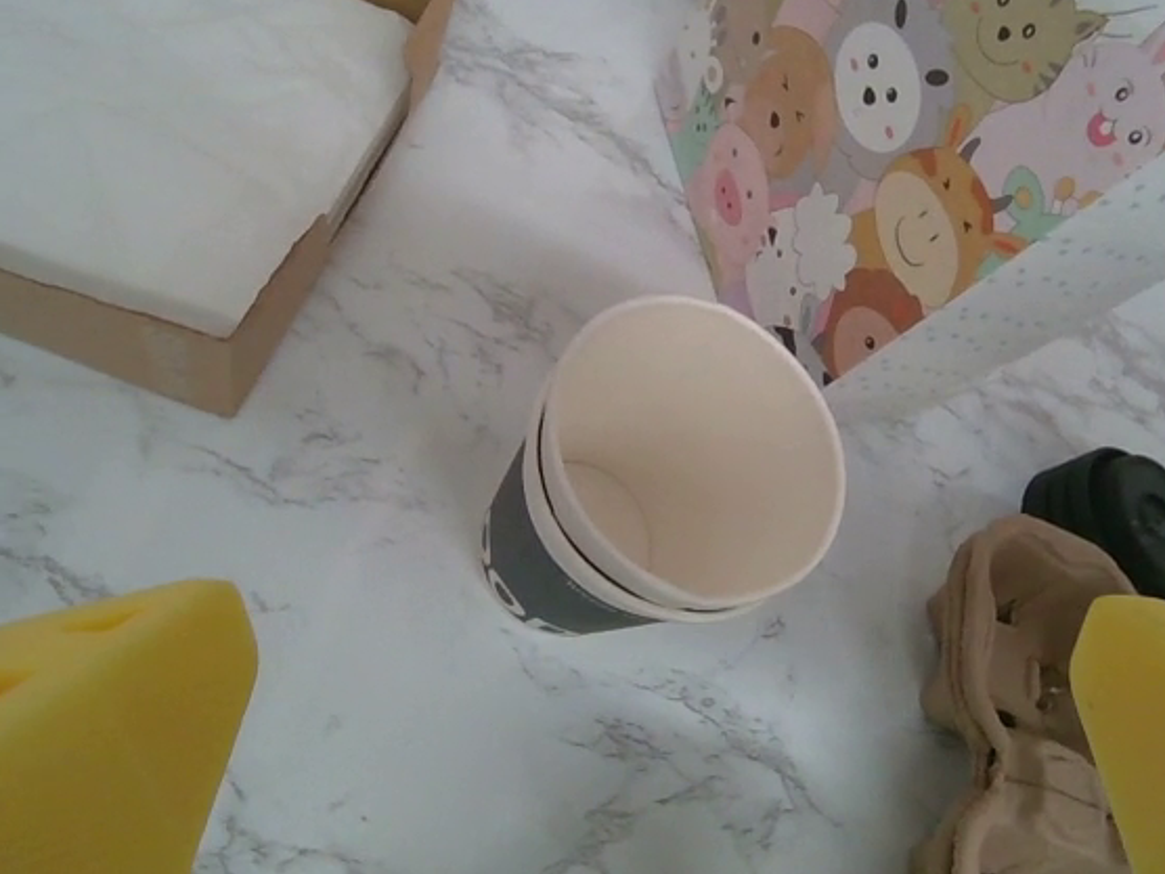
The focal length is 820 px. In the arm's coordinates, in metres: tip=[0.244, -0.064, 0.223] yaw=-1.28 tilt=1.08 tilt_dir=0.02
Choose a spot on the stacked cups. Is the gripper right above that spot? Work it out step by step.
Stacked cups: pixel (671, 464)
Where the gripper would land: (366, 745)
Error right in the picture ≈ 0.078 m
Error up in the picture ≈ 0.091 m
Picture right, in the arm's axes = (cos(yaw), sin(yaw)) = (cos(-1.28), sin(-1.28)) = (0.287, -0.958)
Picture up, in the arm's axes = (-sin(yaw), cos(yaw)) = (0.958, 0.287)
Move = error right × picture right + error up × picture up = 0.078 × (0.287, -0.958) + 0.091 × (0.958, 0.287) = (0.110, -0.049) m
Target = tip + move = (0.244, -0.064) + (0.110, -0.049) = (0.354, -0.113) m
Distance to move = √(0.110² + (-0.049)²) = 0.120 m
Lined up (within 0.02 m)? 0.120 ≥ 0.02, so no
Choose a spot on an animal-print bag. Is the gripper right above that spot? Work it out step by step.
Animal-print bag: pixel (973, 86)
Where the gripper would land: (366, 745)
Error right in the picture ≈ 0.132 m
Error up in the picture ≈ 0.196 m
Picture right, in the arm's axes = (cos(yaw), sin(yaw)) = (cos(-1.28), sin(-1.28)) = (0.287, -0.958)
Picture up, in the arm's axes = (-sin(yaw), cos(yaw)) = (0.958, 0.287)
Move = error right × picture right + error up × picture up = 0.132 × (0.287, -0.958) + 0.196 × (0.958, 0.287) = (0.226, -0.070) m
Target = tip + move = (0.244, -0.064) + (0.226, -0.070) = (0.470, -0.134) m
Distance to move = √(0.226² + (-0.070)²) = 0.237 m
Lined up (within 0.02 m)? 0.237 ≥ 0.02, so no
